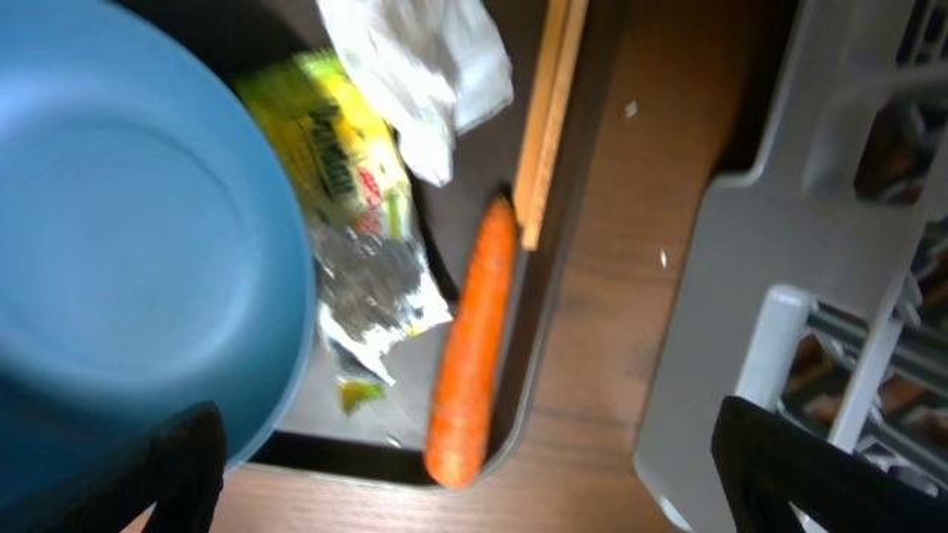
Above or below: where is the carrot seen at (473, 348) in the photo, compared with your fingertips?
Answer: above
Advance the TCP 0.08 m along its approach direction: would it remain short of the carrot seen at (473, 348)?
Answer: yep
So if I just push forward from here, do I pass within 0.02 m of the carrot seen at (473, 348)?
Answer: nope
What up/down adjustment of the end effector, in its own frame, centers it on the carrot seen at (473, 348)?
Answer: 0.051 m down
